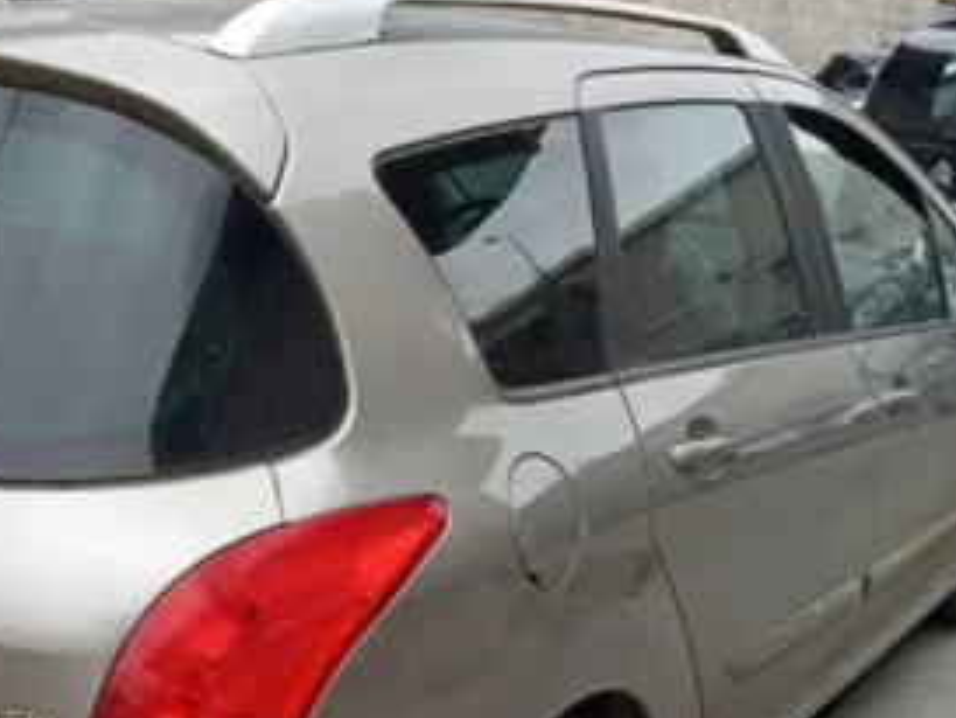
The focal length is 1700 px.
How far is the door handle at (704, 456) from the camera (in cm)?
257.5
